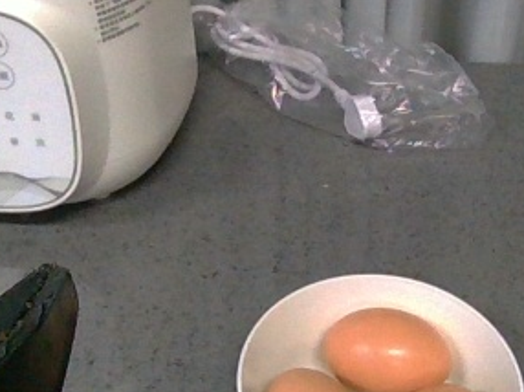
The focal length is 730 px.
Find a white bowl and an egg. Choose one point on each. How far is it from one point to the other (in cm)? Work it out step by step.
White bowl: pixel (284, 339), depth ≈ 33.5 cm
Egg: pixel (385, 352), depth ≈ 32.2 cm
Gap across the image ≈ 4.5 cm
Depth gap = 33.5 - 32.2 = 1.3 cm
Straight-line distance = √(gap across the image² + depth gap²) = √(4.5² + 1.3²) = 4.7 cm
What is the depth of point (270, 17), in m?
0.638
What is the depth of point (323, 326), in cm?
34.7
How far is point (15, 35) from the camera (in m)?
0.376
